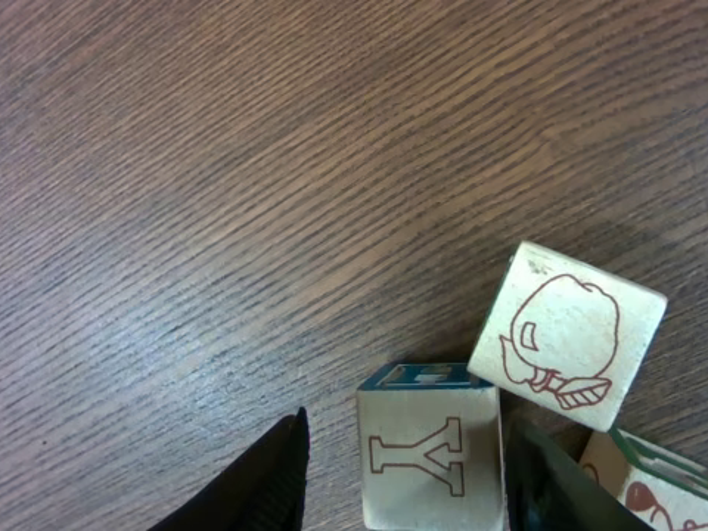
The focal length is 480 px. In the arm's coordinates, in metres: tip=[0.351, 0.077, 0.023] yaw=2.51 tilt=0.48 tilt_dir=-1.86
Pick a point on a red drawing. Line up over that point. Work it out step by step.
Red drawing: at (432, 456)
Where the gripper would land: (409, 433)
Gap right in the image ~ 0.005 m
Gap up in the image ~ -0.005 m
Image right, in the arm's axes = (cos(yaw), sin(yaw)) = (cos(2.51), sin(2.51)) = (-0.807, 0.590)
Image up, in the arm's axes = (-sin(yaw), cos(yaw)) = (-0.590, -0.807)
Move = gap right * image right + gap up * image up = 0.005 * (-0.807, 0.590) + (-0.005) * (-0.590, -0.807) = (-0.001, 0.007) m
Target = tip + move = (0.351, 0.077) + (-0.001, 0.007) = (0.350, 0.084) m
Length of the move = sqrt((-0.001)**2 + 0.007**2) = 0.007 m
Lined up before moving (within 0.02 m)? 0.007 < 0.02, so yes
